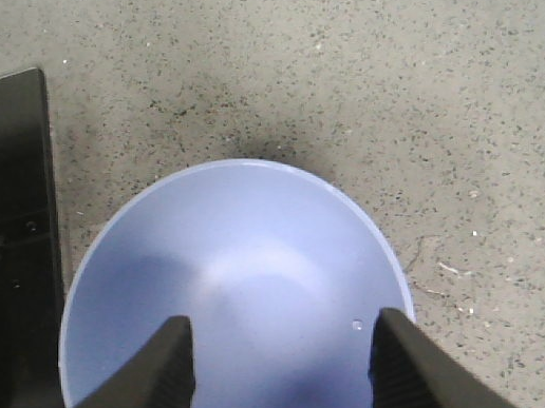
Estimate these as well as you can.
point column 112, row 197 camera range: 13.0in
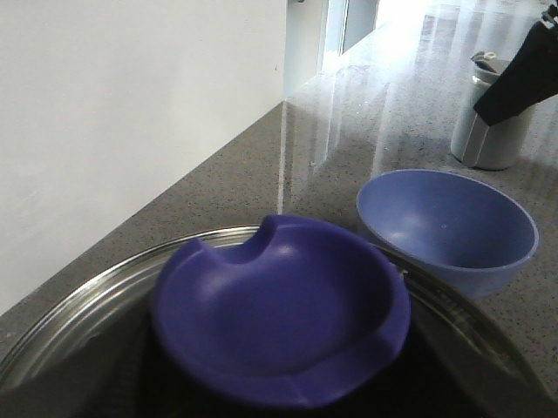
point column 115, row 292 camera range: 6.6in
